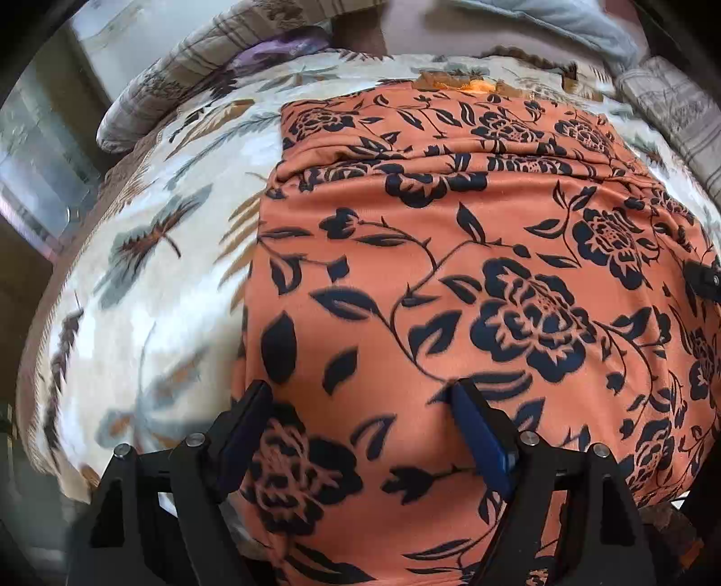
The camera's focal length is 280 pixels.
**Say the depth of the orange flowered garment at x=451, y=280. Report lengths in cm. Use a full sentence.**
From the viewpoint of this photo, the orange flowered garment at x=451, y=280 is 13.5 centimeters away.

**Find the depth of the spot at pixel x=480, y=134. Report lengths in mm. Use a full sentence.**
Relative to the camera, the spot at pixel x=480, y=134 sits at a depth of 189 millimeters.

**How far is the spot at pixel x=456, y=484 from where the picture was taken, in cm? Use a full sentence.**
The camera is separated from the spot at pixel x=456, y=484 by 9.7 centimeters.

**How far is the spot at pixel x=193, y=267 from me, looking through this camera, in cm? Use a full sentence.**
Relative to the camera, the spot at pixel x=193, y=267 sits at a depth of 17.0 centimeters.

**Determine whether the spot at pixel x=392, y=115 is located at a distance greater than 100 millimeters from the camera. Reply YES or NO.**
YES

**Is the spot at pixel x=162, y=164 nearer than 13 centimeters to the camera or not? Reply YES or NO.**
NO

